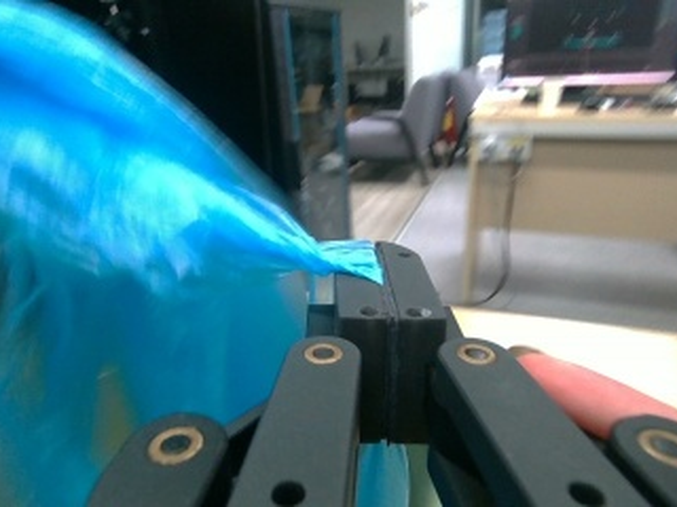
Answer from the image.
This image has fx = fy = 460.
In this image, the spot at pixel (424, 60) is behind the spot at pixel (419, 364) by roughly 16 feet.
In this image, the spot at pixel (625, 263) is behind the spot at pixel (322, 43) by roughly 1 foot.
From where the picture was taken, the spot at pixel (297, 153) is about 5 feet away.
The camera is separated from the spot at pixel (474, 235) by 6 feet.
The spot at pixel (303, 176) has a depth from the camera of 6 feet.
